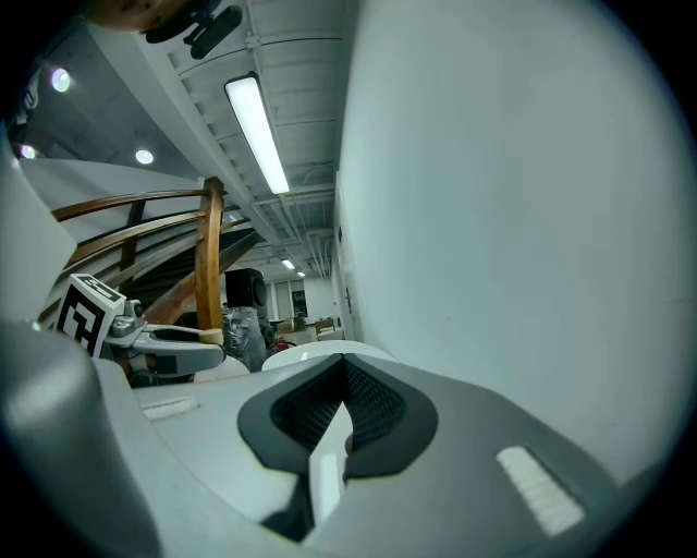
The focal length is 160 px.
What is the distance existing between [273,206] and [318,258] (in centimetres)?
215.8

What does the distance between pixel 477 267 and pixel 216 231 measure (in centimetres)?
166.5

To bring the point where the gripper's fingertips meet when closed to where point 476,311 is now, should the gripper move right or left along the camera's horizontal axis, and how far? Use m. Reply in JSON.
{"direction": "right", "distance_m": 0.219}

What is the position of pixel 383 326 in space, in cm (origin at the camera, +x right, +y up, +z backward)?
(16.9, -22.8, -73.8)

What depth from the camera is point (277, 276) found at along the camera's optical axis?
151.07 inches

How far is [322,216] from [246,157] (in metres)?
1.313

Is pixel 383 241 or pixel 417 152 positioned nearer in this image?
pixel 417 152

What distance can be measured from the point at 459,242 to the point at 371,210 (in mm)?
478

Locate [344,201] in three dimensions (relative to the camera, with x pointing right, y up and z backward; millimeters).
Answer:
(-20, 588, -1206)

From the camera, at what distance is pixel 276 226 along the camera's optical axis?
2691mm

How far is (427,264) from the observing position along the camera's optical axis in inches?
13.94

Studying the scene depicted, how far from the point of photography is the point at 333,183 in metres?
1.664

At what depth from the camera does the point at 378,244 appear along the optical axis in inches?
25.83

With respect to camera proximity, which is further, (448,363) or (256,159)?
(256,159)

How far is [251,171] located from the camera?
1.428 meters

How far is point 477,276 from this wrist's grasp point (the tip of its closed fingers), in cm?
24.6

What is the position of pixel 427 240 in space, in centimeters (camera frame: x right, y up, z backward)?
(17.7, 8.2, -34.0)

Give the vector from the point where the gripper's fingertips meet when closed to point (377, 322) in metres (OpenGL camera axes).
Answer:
(0.164, -0.181, -0.730)

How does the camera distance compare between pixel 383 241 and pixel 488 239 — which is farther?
pixel 383 241

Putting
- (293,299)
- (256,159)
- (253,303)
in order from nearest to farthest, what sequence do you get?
(256,159)
(253,303)
(293,299)

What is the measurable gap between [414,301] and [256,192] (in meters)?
2.188

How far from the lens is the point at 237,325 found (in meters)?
1.449

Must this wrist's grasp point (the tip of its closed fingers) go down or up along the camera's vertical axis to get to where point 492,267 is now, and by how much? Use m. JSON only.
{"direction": "up", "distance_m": 0.067}

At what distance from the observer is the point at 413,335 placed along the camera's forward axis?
1.517 feet

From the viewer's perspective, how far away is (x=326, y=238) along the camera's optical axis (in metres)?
2.953

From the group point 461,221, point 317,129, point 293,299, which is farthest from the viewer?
point 293,299

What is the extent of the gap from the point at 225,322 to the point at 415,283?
1.715 m
